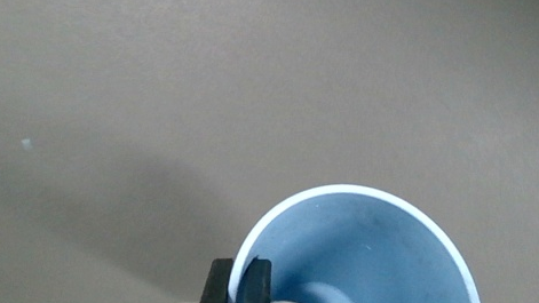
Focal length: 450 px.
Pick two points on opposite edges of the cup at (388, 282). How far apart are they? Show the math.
Actual size ≈ 8.1 cm
Endpoints: (231, 279), (474, 285)
Size in the image = sqrt((474 - 231)^2 + (285 - 279)^2) = 243 px
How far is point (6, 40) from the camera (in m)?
0.33
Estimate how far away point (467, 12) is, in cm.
32.5
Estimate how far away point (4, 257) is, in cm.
32.3
